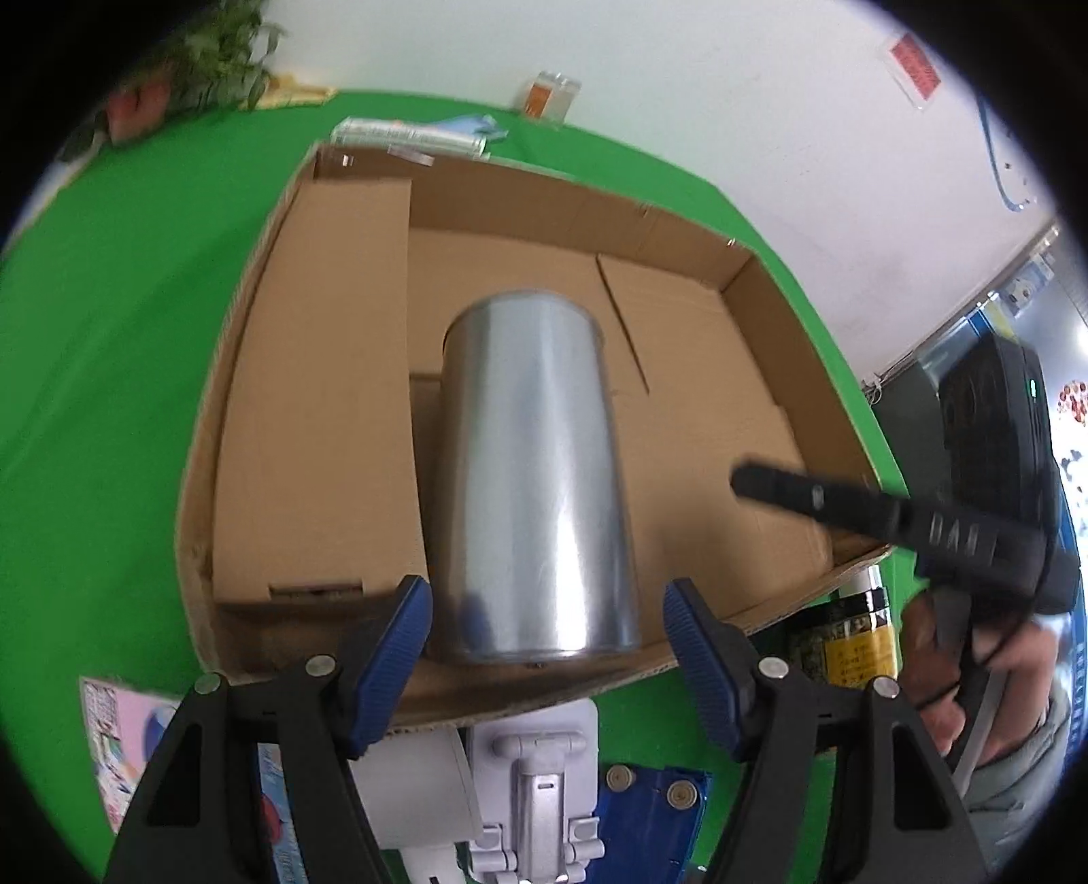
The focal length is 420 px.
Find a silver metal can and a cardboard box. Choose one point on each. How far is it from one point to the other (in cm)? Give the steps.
Silver metal can: pixel (527, 545), depth ~ 13.1 cm
Cardboard box: pixel (315, 437), depth ~ 13.9 cm
Offset in the image plane ~ 8.8 cm
Depth offset = 13.9 - 13.1 = 0.8 cm
Total distance = sqrt(offset in the image plane**2 + depth offset**2) = sqrt(8.8**2 + 0.8**2) = 8.8 cm
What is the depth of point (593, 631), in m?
0.124
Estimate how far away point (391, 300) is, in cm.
17.5
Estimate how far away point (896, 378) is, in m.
1.575
